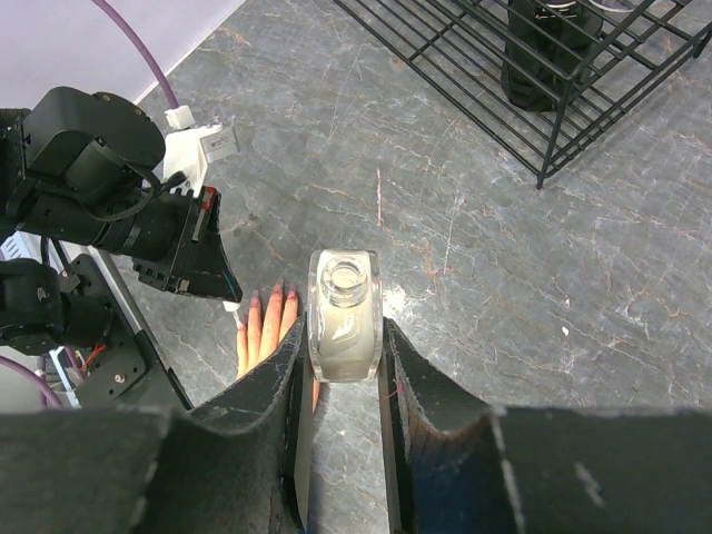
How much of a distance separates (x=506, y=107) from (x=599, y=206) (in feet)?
0.459

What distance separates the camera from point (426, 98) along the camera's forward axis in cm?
49.7

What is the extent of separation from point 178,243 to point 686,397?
0.448 metres

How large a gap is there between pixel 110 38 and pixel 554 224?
0.630 m

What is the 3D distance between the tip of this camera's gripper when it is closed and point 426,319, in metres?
0.300

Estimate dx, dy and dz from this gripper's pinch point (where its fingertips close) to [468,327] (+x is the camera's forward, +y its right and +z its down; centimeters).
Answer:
(27.5, 11.4, 3.7)

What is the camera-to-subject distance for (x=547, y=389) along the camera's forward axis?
1.283ft

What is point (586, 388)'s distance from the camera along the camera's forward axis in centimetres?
38.3

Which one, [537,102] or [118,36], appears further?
[118,36]

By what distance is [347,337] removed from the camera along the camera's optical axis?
12.4 cm

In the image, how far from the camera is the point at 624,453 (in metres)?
0.033

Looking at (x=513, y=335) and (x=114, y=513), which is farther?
(x=513, y=335)

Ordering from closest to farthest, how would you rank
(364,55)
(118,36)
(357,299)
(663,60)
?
1. (357,299)
2. (663,60)
3. (364,55)
4. (118,36)

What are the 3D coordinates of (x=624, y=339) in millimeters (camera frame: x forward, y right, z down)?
(383, 241, 64)

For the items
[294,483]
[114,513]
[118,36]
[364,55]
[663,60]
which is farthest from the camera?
[118,36]

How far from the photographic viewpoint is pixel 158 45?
0.634m

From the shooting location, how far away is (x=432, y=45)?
50.5 cm

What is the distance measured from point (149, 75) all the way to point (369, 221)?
0.434 m

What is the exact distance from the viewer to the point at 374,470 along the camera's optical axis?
0.418m

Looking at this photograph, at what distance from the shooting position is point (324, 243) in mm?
491

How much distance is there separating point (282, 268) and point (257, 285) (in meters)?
0.035

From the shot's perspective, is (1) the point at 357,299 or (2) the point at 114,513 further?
(1) the point at 357,299

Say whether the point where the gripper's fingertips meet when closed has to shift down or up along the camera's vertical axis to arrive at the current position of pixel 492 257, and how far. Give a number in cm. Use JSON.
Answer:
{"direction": "up", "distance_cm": 3.1}

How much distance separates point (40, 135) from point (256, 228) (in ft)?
0.883

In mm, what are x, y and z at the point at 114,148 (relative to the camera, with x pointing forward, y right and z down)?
(276, -153, -76)

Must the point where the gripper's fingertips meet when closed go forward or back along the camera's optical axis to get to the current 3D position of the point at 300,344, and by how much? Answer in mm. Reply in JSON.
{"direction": "back", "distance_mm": 22}

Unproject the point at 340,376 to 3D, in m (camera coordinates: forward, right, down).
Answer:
(0.130, -0.004, 0.033)
